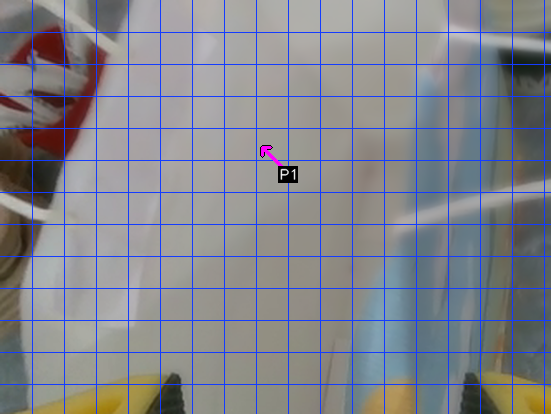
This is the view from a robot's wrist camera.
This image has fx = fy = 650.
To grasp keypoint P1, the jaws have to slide left.
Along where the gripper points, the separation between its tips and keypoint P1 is 244 mm.
